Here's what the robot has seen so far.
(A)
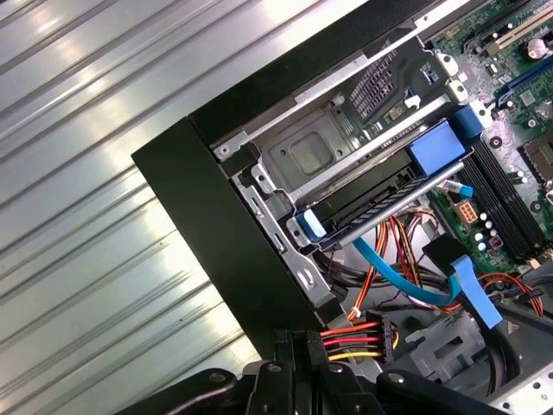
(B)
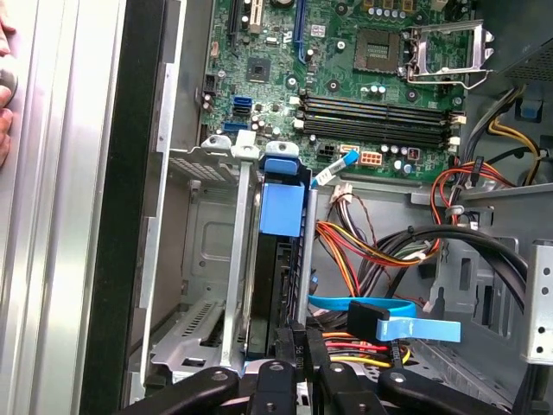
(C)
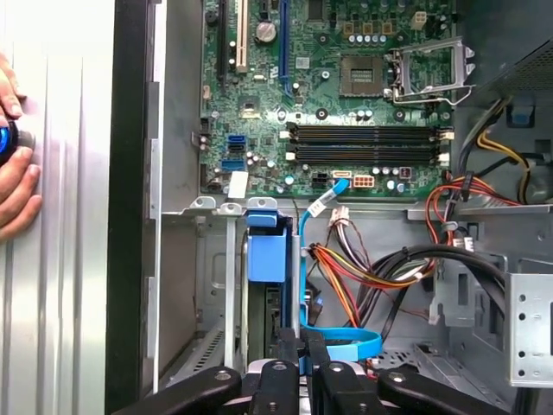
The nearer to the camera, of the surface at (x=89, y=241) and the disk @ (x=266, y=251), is the disk @ (x=266, y=251).
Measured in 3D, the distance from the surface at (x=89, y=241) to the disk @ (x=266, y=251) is 26 cm.
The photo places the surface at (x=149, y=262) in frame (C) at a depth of 19 cm.
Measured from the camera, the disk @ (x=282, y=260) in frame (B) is 18 cm away.
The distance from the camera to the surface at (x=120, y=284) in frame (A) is 35 cm.
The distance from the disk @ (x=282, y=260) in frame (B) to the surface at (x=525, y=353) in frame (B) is 13 cm.
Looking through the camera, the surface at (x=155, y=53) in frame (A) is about 35 cm away.
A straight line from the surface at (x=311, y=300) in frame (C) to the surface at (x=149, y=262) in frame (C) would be 18 cm long.
